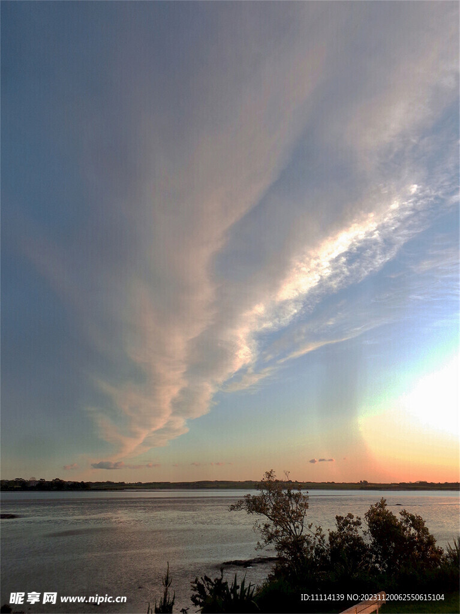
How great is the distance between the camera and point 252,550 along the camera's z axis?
128 feet

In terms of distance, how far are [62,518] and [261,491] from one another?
70.2 metres

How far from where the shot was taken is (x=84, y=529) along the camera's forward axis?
61719mm

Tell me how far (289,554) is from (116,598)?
38.4 feet

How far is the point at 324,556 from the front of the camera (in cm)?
2038

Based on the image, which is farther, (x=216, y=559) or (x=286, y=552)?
(x=216, y=559)

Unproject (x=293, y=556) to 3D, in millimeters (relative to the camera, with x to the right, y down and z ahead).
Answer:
(3103, 12162, 20703)

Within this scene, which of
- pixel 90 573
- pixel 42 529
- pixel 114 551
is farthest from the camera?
pixel 42 529

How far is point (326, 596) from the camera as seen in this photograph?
17.7 metres

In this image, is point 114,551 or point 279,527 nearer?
point 279,527

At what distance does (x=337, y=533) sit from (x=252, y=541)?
92.3 ft

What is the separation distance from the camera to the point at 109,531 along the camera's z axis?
58531 mm

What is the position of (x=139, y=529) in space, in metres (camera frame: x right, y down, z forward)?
(-12.79, 31.47, 59.91)

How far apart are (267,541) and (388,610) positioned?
7.41 m

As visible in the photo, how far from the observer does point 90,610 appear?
22969 millimetres

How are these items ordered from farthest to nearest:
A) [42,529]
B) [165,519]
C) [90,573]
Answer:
[165,519]
[42,529]
[90,573]

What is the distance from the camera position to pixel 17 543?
48500 mm

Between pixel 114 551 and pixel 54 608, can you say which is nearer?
pixel 54 608

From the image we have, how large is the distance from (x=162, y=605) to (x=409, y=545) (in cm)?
1208

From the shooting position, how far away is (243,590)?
50.9ft

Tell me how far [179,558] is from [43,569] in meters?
11.0

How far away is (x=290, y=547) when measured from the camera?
20.9 metres

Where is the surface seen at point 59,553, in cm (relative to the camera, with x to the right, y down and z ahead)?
(-1663, 2396, 4128)
